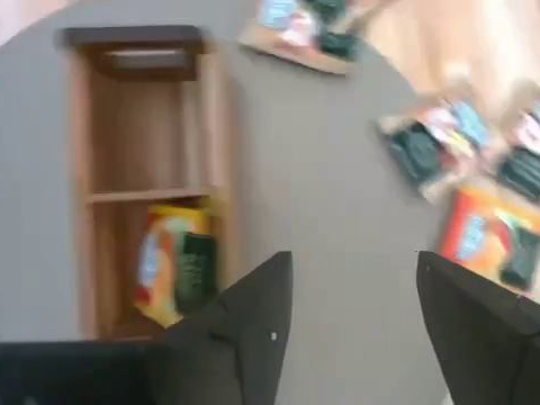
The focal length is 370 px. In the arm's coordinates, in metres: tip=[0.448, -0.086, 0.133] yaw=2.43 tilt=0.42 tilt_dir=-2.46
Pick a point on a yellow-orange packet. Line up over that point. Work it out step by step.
Yellow-orange packet: at (173, 268)
Going straight down, the gripper lands at: (324, 243)
Error right in the image ≈ -0.084 m
Error up in the image ≈ -0.011 m
Image right, in the arm's axes = (cos(yaw), sin(yaw)) = (cos(2.43), sin(2.43)) = (-0.757, 0.653)
Image up, in the arm's axes = (-sin(yaw), cos(yaw)) = (-0.653, -0.757)
Move = error right × image right + error up × image up = -0.084 × (-0.757, 0.653) + (-0.011) × (-0.653, -0.757) = (0.071, -0.047) m
Target = tip + move = (0.448, -0.086) + (0.071, -0.047) = (0.519, -0.133) m
Distance to move = √(0.071² + (-0.047)²) = 0.085 m
Lined up before the move (within 0.02 m)? 0.085 ≥ 0.02, so no
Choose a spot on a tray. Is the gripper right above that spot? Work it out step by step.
Tray: at (86, 135)
Going straight down, the gripper lands at: (324, 243)
Error right in the image ≈ -0.131 m
Error up in the image ≈ 0.060 m
Image right, in the arm's axes = (cos(yaw), sin(yaw)) = (cos(2.43), sin(2.43)) = (-0.757, 0.653)
Image up, in the arm's axes = (-sin(yaw), cos(yaw)) = (-0.653, -0.757)
Move = error right × image right + error up × image up = -0.131 × (-0.757, 0.653) + 0.060 × (-0.653, -0.757) = (0.060, -0.131) m
Target = tip + move = (0.448, -0.086) + (0.060, -0.131) = (0.508, -0.217) m
Distance to move = √(0.060² + (-0.131)²) = 0.144 m
Lined up (within 0.02 m)? 0.144 ≥ 0.02, so no
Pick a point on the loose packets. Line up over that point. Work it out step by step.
Loose packets: at (494, 234)
Going straight down, the gripper lands at: (324, 243)
Error right in the image ≈ 0.121 m
Error up in the image ≈ 0.005 m
Image right, in the arm's axes = (cos(yaw), sin(yaw)) = (cos(2.43), sin(2.43)) = (-0.757, 0.653)
Image up, in the arm's axes = (-sin(yaw), cos(yaw)) = (-0.653, -0.757)
Move = error right × image right + error up × image up = 0.121 × (-0.757, 0.653) + 0.005 × (-0.653, -0.757) = (-0.095, 0.075) m
Target = tip + move = (0.448, -0.086) + (-0.095, 0.075) = (0.353, -0.011) m
Distance to move = √((-0.095)² + 0.075²) = 0.121 m
Lined up before the move (within 0.02 m)? 0.121 ≥ 0.02, so no
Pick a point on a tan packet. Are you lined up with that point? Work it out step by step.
Tan packet: at (303, 27)
Going straight down, the gripper lands at: (324, 243)
Error right in the image ≈ -0.015 m
Error up in the image ≈ 0.144 m
Image right, in the arm's axes = (cos(yaw), sin(yaw)) = (cos(2.43), sin(2.43)) = (-0.757, 0.653)
Image up, in the arm's axes = (-sin(yaw), cos(yaw)) = (-0.653, -0.757)
Move = error right × image right + error up × image up = -0.015 × (-0.757, 0.653) + 0.144 × (-0.653, -0.757) = (-0.083, -0.119) m
Target = tip + move = (0.448, -0.086) + (-0.083, -0.119) = (0.365, -0.205) m
Distance to move = √((-0.083)² + (-0.119)²) = 0.145 m
Lined up (within 0.02 m)? 0.145 ≥ 0.02, so no
